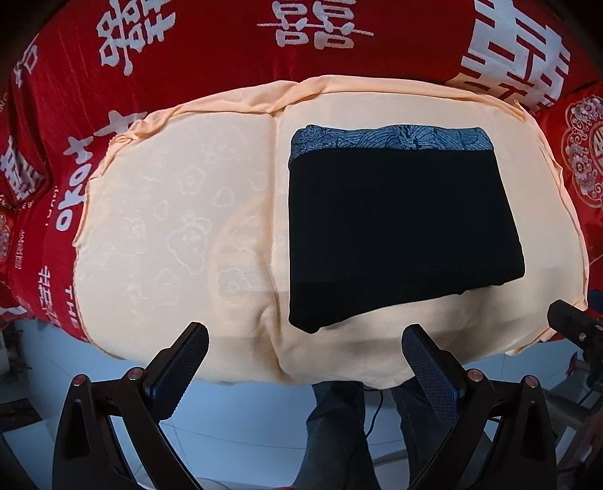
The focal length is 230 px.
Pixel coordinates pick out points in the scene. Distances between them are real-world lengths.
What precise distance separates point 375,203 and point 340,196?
0.034 m

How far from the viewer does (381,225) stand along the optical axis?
205mm

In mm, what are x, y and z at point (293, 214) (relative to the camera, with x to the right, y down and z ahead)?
(-8, -38, 222)

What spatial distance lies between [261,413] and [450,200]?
0.908 metres

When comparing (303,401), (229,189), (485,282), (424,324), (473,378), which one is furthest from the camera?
(303,401)

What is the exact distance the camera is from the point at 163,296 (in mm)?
295

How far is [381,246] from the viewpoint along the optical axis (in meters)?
0.203

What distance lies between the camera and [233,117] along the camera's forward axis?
355mm

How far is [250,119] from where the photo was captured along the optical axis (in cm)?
35.7

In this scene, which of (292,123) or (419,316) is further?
(292,123)

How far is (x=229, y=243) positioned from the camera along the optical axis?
303 mm

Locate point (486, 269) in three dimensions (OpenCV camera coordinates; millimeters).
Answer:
(191, 15, 183)

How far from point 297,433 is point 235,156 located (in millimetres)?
931

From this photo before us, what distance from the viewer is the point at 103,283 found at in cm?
30.9

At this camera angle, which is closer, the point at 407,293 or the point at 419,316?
the point at 407,293

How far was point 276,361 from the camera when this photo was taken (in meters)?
0.302

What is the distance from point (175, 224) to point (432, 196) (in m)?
0.338

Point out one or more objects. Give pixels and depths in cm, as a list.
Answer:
- peach cloth (180,226): 30.7 cm
